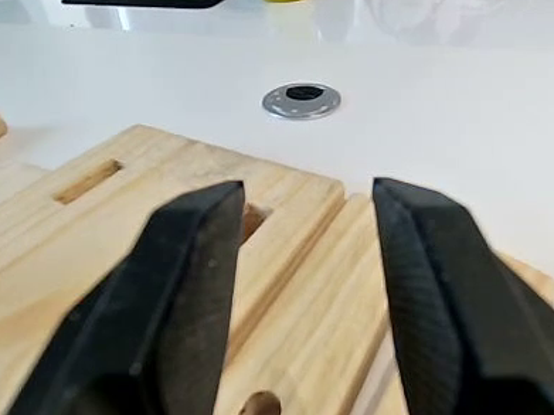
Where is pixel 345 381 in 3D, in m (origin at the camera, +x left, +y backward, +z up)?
(-0.020, -0.126, -0.050)

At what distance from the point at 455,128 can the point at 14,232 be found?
246 millimetres

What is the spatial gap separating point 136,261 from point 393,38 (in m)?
0.407

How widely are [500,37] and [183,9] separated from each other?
390 mm

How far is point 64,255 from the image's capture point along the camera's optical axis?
171mm

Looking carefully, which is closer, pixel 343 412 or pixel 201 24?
pixel 343 412

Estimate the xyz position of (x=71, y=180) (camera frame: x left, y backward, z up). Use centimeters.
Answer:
(9.9, -21.2, 1.3)

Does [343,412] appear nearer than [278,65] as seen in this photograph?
Yes

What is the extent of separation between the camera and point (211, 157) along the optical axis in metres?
0.218

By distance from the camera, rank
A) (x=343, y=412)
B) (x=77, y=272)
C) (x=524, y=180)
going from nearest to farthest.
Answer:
(x=343, y=412)
(x=77, y=272)
(x=524, y=180)

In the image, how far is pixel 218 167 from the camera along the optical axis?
210 mm

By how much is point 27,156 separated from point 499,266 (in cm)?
29.1

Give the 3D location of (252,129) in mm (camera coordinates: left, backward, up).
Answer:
(16, -286, 53)

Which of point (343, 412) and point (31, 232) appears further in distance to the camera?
point (31, 232)

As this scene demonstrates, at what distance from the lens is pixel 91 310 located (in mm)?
63

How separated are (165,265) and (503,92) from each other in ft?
1.022

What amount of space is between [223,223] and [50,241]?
4.87 inches

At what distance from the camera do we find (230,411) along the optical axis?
0.122m

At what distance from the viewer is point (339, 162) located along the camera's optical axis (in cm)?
24.8

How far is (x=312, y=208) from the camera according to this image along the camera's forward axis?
181 millimetres

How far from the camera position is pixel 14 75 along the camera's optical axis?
1.310 ft

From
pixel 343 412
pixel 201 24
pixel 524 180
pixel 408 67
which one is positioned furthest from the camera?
pixel 201 24

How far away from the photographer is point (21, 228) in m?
0.186
